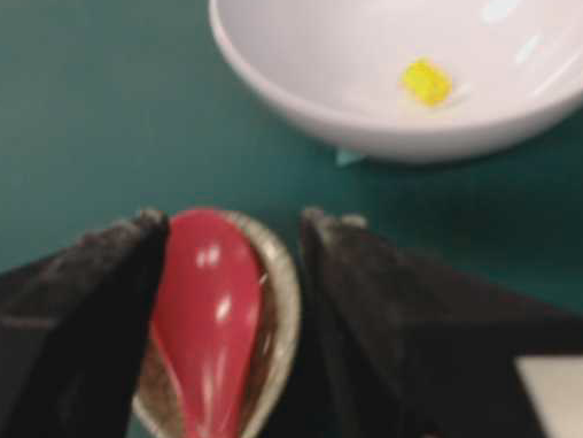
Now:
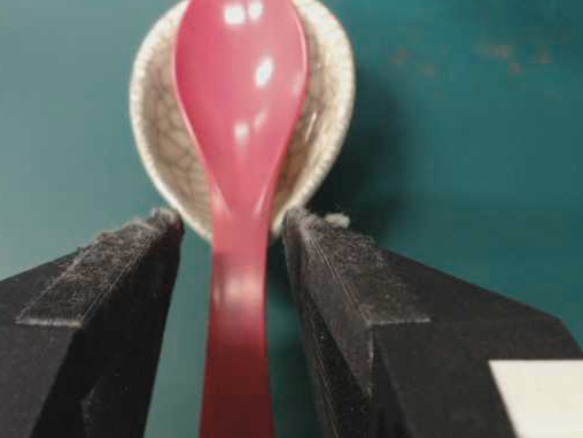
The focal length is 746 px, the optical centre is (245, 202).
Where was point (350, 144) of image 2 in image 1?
[302, 346]
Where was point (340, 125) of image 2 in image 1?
[286, 347]
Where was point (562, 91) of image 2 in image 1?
hidden
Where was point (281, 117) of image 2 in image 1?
[237, 341]
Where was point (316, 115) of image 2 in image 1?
[268, 330]
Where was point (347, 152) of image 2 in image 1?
[299, 354]
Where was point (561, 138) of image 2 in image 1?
hidden
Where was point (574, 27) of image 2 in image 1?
[489, 224]
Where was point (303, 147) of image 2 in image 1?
[259, 361]
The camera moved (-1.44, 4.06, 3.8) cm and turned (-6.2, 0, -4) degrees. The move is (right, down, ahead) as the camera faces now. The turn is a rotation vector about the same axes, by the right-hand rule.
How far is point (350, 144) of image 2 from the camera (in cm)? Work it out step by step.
In image 1: (302, 346)
Lens distortion: small
Without the rotation = (302, 346) rotated by (6.2, 0, 4) degrees = (294, 267)
Shift in y = 267 - 144 = 123 px
Pixels from centre = 267 - 202 = 65 px
Depth = (focal length × move down - pixels from centre × move ahead) / shift = (746 × 4.06 - 65 × 3.8) / 123 = (3028.76 - 247) / 123 = 2781.76 / 123 = 22.6 cm
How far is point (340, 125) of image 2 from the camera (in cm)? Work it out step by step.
In image 1: (286, 347)
Lens distortion: small
Without the rotation = (286, 347) rotated by (6.2, 0, 4) degrees = (278, 267)
Shift in y = 267 - 125 = 142 px
Pixels from centre = 267 - 202 = 65 px
Depth = (focal length × move down - pixels from centre × move ahead) / shift = (746 × 4.06 - 65 × 3.8) / 142 = (3028.76 - 247) / 142 = 2781.76 / 142 = 19.6 cm
